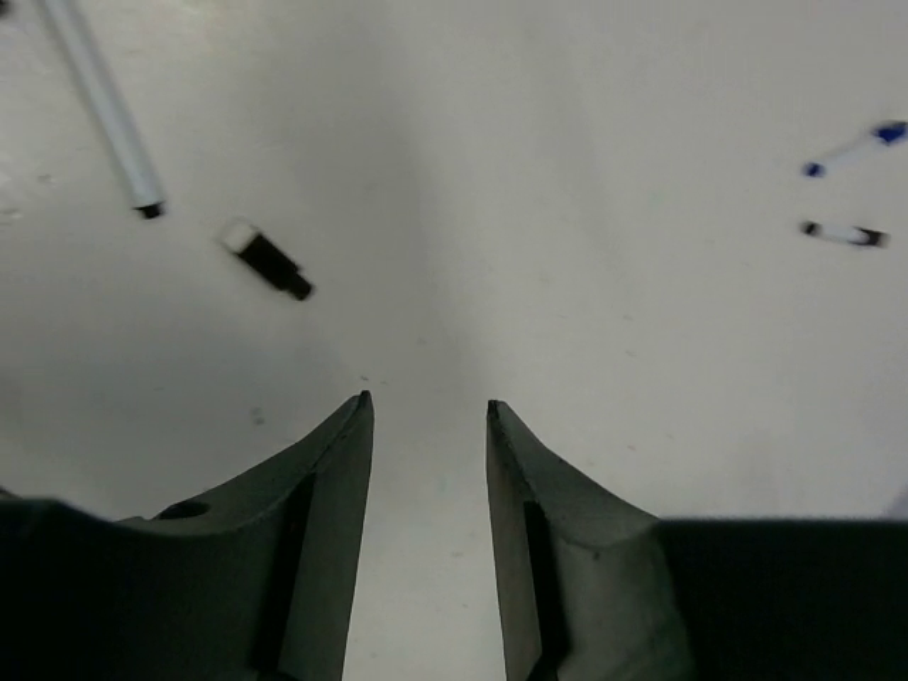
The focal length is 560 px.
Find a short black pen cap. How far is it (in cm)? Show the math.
Location: (267, 261)
Edge pixels: (227, 226), (310, 294)
Size in pixels = √((310 - 227)² + (294 - 226)²) = 107 px
Physical size ≈ 4.1 cm
Depth = focal length × physical size / size in pixels = 560 × 4.1 / 107 = 21.5 cm
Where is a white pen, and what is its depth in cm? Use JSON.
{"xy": [107, 111], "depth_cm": 18.0}
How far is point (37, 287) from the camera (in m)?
0.19
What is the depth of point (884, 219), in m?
0.45
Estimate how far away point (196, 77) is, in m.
0.19
